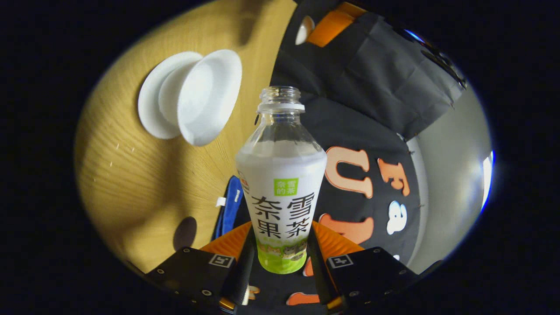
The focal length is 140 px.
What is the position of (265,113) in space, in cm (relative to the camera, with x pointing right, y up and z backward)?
(-0.9, 3.2, -7.8)

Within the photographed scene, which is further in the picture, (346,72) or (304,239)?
(346,72)

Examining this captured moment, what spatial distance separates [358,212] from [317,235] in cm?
45.9

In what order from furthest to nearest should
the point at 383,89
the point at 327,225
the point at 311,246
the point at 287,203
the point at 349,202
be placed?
the point at 383,89, the point at 349,202, the point at 327,225, the point at 311,246, the point at 287,203

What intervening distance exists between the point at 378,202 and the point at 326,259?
602 millimetres

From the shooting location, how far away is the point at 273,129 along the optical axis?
76 mm

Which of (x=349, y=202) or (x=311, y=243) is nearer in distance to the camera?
(x=311, y=243)

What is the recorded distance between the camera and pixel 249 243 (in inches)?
3.52

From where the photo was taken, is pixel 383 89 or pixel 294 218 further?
pixel 383 89

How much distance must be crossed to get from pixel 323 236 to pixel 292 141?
92mm

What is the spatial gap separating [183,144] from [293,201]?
159mm

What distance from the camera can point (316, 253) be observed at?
0.078m

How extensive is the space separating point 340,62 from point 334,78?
5.38 inches

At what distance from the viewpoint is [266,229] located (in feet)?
0.281

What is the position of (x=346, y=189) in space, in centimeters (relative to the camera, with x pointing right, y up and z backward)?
(25.3, -12.4, -48.6)

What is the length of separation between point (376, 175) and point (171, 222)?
75.5cm

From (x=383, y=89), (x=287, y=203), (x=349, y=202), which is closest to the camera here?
(x=287, y=203)

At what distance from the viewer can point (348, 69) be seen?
572 millimetres

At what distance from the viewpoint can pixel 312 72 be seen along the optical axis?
63.5cm

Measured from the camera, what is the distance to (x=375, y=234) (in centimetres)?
40.4

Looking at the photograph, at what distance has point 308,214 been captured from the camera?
0.280 ft

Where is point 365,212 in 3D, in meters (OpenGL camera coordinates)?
(0.338, -0.234, -0.448)

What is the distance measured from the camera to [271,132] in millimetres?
75
